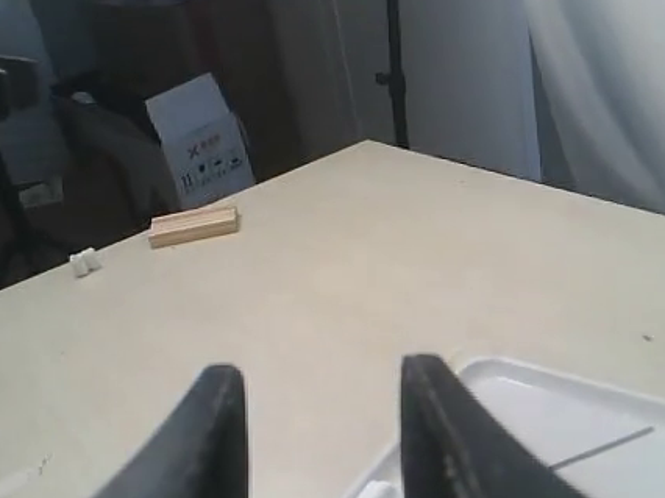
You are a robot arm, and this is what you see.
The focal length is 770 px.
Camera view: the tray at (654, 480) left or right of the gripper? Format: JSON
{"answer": "right"}

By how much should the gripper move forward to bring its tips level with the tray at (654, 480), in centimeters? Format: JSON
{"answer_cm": 29.0}

